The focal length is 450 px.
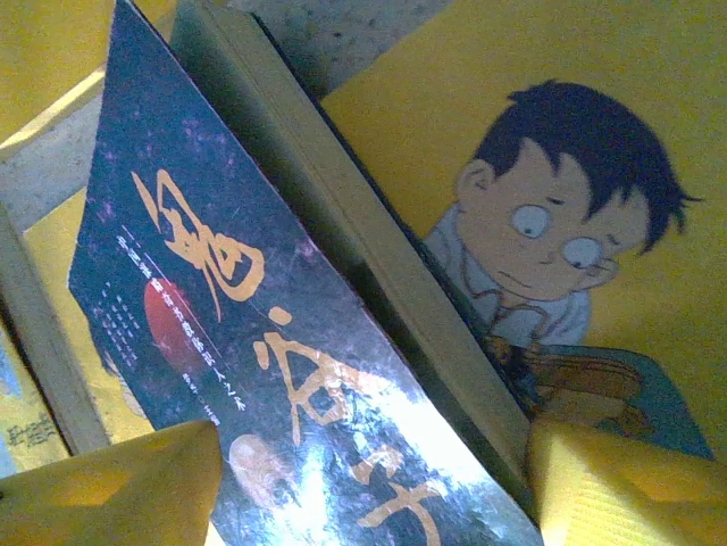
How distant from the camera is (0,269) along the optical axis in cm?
27.4

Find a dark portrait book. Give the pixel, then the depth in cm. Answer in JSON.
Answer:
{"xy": [262, 340], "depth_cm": 11.1}

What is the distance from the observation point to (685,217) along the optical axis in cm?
7.7

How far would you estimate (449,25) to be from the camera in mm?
90

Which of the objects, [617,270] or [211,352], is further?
[211,352]

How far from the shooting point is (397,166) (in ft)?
0.35

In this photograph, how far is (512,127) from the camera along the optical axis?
0.291 feet

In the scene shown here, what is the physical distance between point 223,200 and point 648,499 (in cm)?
9.4

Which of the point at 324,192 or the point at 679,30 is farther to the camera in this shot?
the point at 324,192

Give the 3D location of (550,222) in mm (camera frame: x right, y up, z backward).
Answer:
(37, 11, -90)

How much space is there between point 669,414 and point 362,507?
0.07m

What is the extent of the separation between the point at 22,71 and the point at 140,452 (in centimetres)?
19.2

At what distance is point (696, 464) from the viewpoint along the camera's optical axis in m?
0.07

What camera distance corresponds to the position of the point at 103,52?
0.16 metres

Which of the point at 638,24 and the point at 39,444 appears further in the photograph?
the point at 39,444

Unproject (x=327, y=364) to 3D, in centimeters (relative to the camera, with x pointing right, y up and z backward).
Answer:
(-0.9, -2.0, -10.1)

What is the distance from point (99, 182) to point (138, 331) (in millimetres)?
50

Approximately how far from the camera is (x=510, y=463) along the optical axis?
9.1 cm
